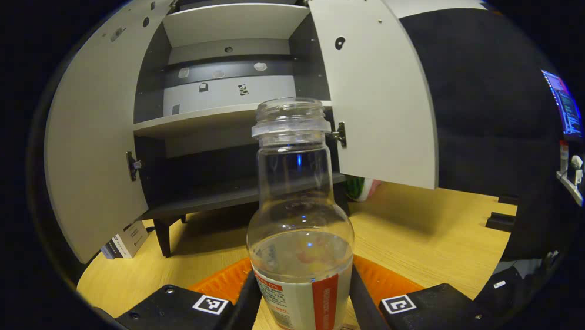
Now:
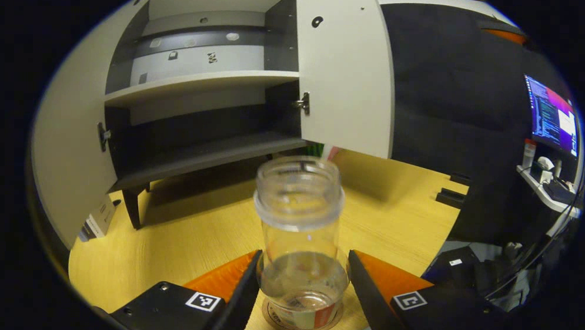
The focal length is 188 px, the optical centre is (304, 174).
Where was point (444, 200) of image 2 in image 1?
[494, 225]
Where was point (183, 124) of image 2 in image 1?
[220, 157]
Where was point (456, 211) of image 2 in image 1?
[506, 235]
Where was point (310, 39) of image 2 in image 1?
[336, 63]
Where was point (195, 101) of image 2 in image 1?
[230, 135]
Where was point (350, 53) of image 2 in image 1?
[379, 74]
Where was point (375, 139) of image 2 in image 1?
[419, 168]
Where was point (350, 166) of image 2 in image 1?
[393, 200]
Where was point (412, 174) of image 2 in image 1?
[459, 201]
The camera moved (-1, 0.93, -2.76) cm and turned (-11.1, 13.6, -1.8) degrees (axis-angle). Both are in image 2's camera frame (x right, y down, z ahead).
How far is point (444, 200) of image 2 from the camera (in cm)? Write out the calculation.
In image 1: (494, 225)
Lens distortion: too large to triangulate
Depth by eye ~ 37.4 cm
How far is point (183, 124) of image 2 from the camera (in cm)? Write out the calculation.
In image 1: (220, 157)
Lens distortion: too large to triangulate
Depth by eye ~ 50.9 cm
